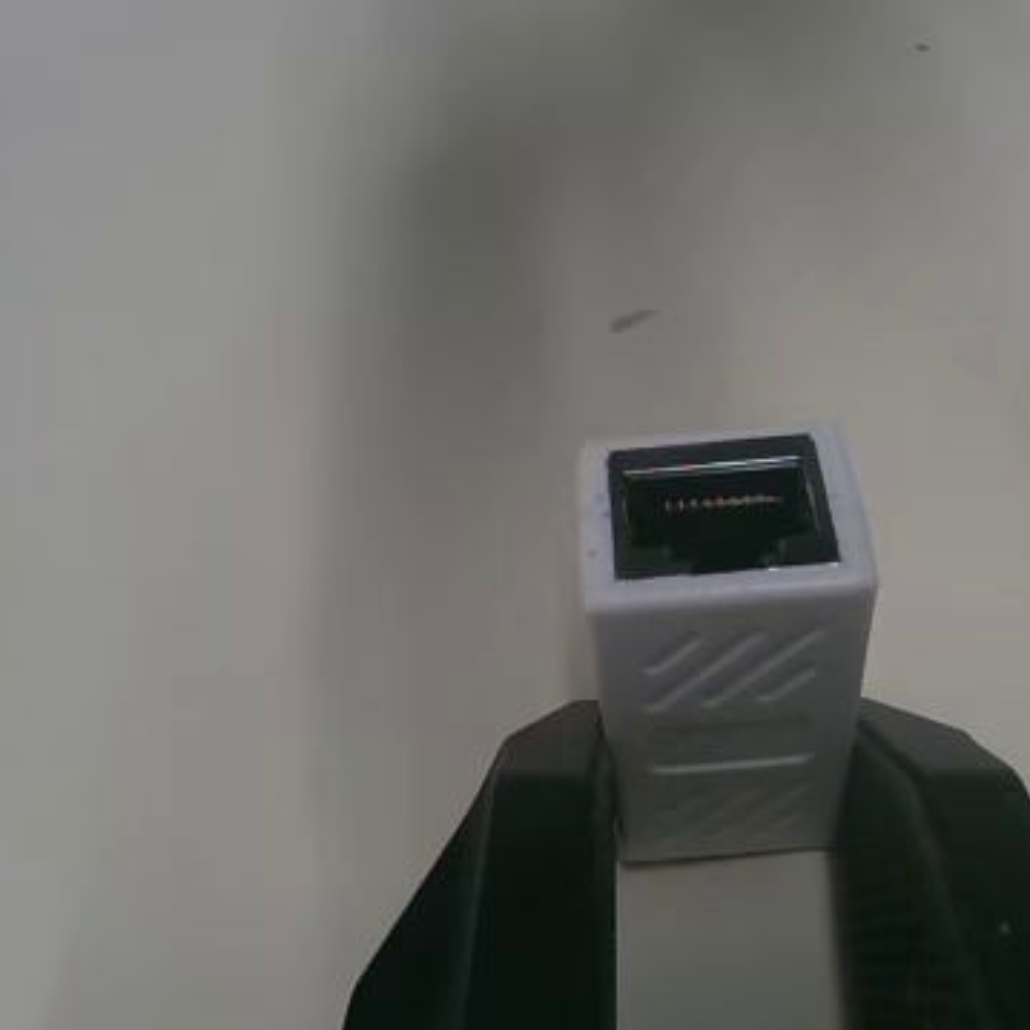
**Question:** Could you estimate how far the white coupler near (724, 618) is from the camera?
A: 0.080 m B: 0.139 m C: 0.241 m D: 0.046 m
**Answer:** A

**Question:** How wide is the white coupler near (724, 618) from the gripper's point of view (m)?
**Answer:** 0.019 m

